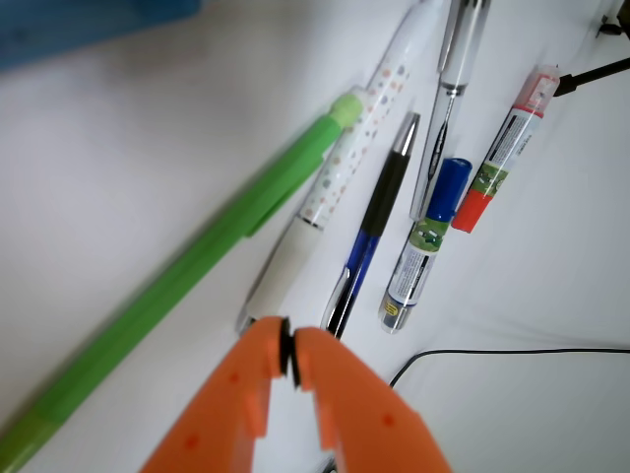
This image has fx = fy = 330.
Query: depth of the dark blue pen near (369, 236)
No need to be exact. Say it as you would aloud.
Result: Sixteen centimetres.
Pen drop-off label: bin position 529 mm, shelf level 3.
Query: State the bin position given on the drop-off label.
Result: The bin position is 529 mm.
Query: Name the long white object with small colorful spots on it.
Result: a spotted pen
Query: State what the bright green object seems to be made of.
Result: It seems to be made of plastic.
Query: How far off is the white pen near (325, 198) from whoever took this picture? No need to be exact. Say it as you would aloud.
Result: Eleven centimetres.
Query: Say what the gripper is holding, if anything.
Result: nothing
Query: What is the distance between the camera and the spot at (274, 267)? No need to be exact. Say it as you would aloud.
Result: Twelve centimetres.
